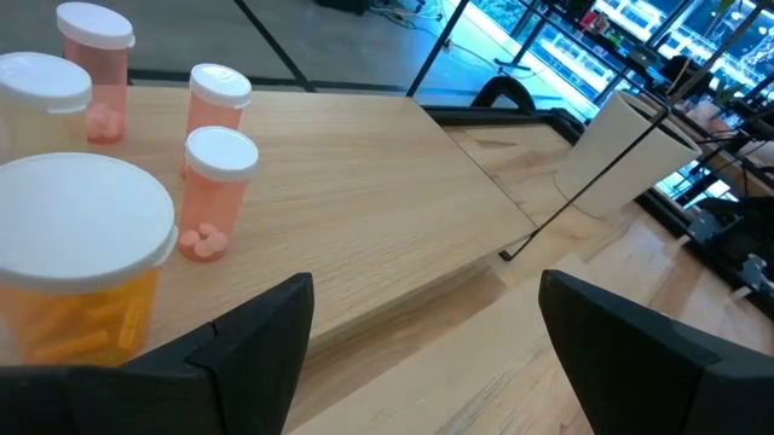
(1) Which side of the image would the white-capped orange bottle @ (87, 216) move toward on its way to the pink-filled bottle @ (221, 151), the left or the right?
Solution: right
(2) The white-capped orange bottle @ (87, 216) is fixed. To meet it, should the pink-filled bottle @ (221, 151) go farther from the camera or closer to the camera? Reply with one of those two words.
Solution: closer
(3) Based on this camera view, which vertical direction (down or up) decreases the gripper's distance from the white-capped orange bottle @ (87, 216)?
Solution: up
